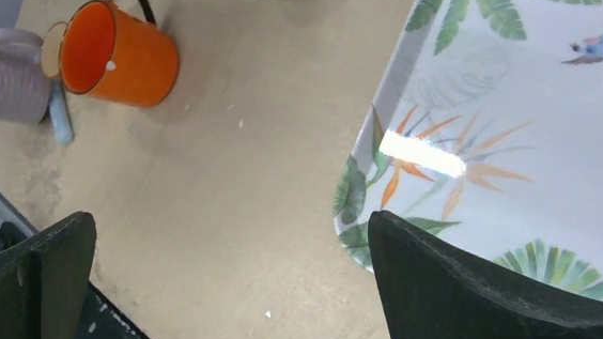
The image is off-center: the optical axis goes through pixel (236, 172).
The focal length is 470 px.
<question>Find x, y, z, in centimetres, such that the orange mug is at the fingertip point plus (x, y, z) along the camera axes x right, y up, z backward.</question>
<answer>(-14.5, 14.6, -32.5)</answer>
